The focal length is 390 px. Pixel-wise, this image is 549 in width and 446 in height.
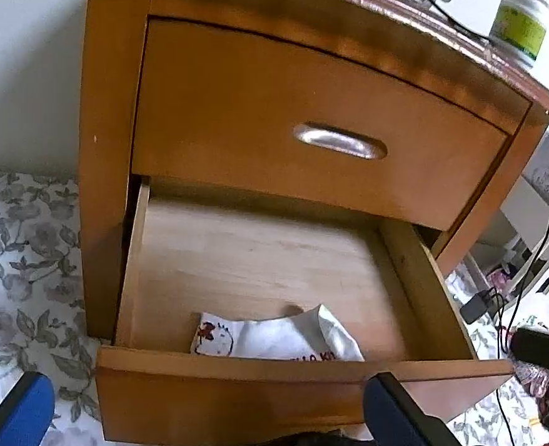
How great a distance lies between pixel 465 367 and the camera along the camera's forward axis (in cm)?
28.4

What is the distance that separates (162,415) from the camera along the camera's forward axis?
0.237 m

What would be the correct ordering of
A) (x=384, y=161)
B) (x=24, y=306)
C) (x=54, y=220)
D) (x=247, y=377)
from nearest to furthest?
1. (x=247, y=377)
2. (x=384, y=161)
3. (x=24, y=306)
4. (x=54, y=220)

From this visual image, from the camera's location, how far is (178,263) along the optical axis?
39.4 centimetres

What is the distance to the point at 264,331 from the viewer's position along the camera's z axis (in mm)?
358

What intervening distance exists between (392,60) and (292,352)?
0.278 m

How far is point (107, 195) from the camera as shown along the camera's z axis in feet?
1.083

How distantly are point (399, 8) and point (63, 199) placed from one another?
25.19 inches

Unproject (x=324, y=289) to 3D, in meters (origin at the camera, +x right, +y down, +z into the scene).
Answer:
(0.059, 0.076, 0.438)

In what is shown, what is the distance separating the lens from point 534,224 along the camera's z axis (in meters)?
0.749

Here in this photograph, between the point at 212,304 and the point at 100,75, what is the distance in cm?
23.7

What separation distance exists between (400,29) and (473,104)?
113mm

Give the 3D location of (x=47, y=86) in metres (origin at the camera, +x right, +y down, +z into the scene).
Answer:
(-0.403, -0.266, 0.584)

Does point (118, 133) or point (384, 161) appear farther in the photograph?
point (384, 161)

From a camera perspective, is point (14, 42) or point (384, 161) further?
point (14, 42)

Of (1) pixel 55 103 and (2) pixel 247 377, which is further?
(1) pixel 55 103

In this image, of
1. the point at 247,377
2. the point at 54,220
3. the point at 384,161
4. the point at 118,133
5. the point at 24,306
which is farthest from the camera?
the point at 54,220

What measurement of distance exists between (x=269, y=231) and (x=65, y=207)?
1.311 feet

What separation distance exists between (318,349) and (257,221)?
0.189m

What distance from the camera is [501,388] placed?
2.116ft

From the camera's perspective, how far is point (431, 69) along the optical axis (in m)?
0.301

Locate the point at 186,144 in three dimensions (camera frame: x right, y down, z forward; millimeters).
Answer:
(-74, -69, 320)

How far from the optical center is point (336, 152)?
35.1 cm
